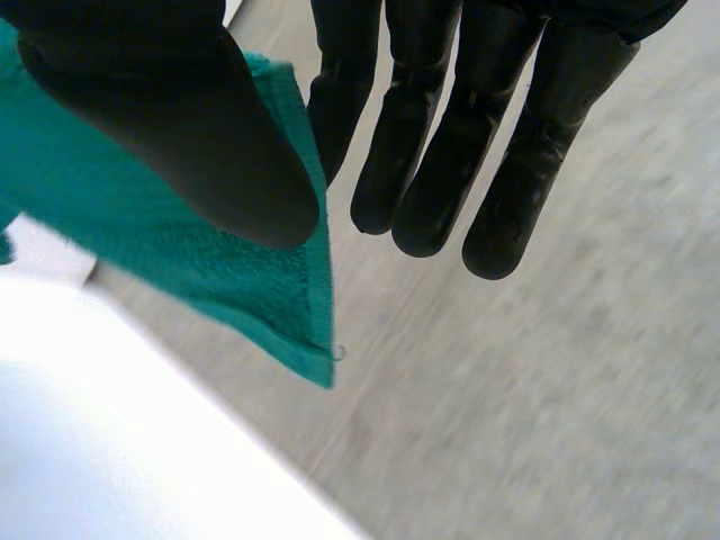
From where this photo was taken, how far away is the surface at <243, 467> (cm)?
Estimated at 57cm.

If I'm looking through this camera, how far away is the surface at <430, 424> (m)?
Looks like 0.58m.

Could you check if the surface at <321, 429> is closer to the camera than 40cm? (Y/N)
N

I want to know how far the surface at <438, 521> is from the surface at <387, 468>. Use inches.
I get 3in.

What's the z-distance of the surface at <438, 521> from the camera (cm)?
Somewhere near 55cm.

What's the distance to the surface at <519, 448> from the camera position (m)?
Its depth is about 0.53m.

